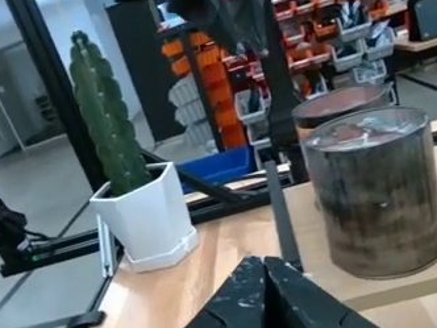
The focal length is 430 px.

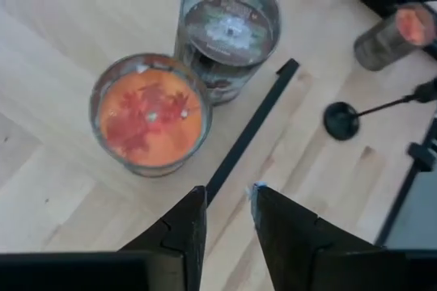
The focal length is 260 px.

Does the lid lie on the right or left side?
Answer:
Left.
